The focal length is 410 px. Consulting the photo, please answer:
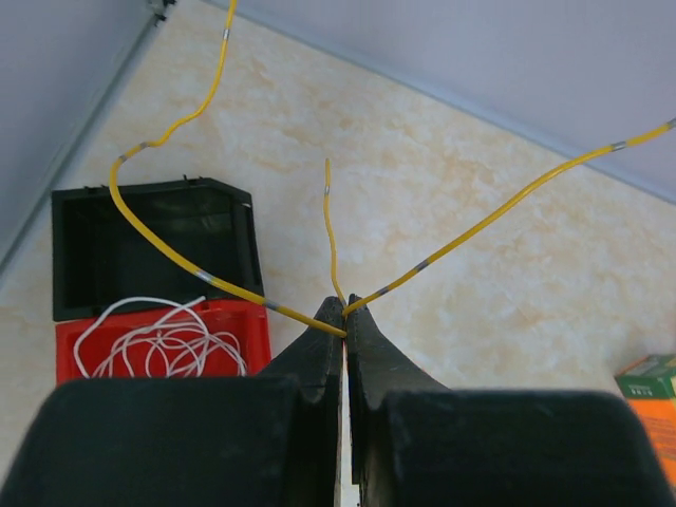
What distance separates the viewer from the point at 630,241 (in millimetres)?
583

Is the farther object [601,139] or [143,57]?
[601,139]

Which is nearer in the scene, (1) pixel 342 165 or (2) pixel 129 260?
(2) pixel 129 260

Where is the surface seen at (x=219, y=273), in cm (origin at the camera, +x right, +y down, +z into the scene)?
(-13.8, 2.1, 45.7)

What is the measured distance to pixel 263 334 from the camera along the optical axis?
41.5 cm

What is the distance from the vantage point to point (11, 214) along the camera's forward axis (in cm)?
44.6

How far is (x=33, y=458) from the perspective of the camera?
3.1 centimetres

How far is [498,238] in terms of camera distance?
54.1 cm

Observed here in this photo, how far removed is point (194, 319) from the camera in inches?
14.93

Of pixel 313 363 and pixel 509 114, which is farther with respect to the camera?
pixel 509 114

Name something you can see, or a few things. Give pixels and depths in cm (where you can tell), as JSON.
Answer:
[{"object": "red bin", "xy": [67, 336], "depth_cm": 34.6}, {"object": "black bin", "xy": [108, 256], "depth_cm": 43.4}, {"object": "yellow wire", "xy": [208, 278]}]

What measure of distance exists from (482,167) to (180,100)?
40.0 centimetres

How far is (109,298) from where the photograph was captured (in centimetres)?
42.7

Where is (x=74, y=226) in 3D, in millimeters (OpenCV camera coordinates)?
(-251, -26, 381)

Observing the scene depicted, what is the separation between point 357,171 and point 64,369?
37.0 cm

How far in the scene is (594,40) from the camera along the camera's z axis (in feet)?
1.457

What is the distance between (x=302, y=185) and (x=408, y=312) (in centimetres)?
19.9

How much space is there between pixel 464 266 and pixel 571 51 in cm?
27.5
